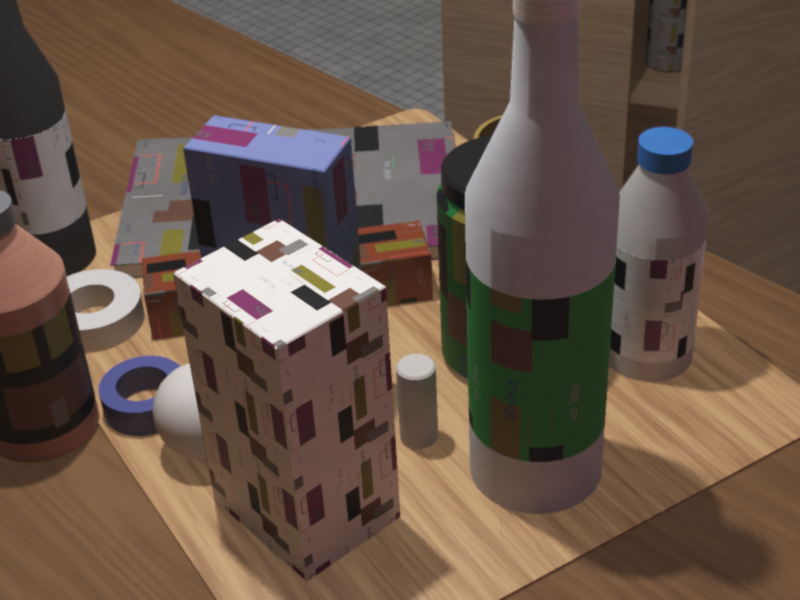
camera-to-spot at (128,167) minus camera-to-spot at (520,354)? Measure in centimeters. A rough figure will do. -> 38
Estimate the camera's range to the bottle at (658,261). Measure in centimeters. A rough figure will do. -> 77
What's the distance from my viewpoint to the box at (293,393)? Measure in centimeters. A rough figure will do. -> 64
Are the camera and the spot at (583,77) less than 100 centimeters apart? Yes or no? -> No.
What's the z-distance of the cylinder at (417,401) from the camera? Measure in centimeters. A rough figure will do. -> 77
